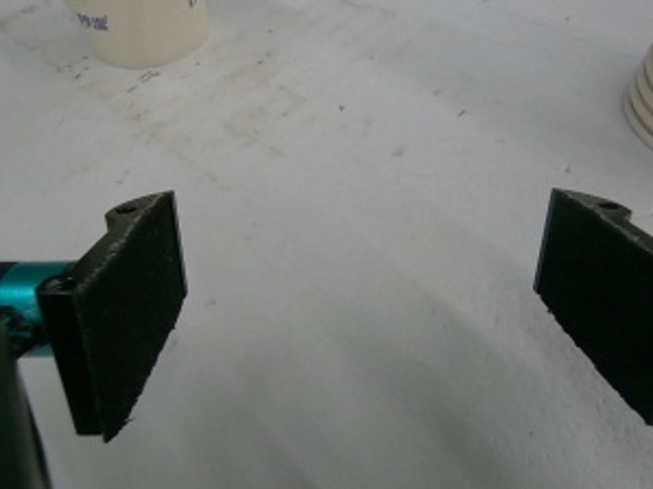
How far from the camera would you say point column 333, row 114 is?
About 174 millimetres.

Does the gap between the lens and point column 51, row 103 exceed 400 millimetres? (Y/N)
N.

What's the depth of point column 472, row 321 in this frame?
About 122 millimetres.

Give the depth of point column 18, row 160 relative to the camera.
About 167 millimetres.

Please tell me the depth of point column 619, row 208 as seen from the camera.
About 92 millimetres.

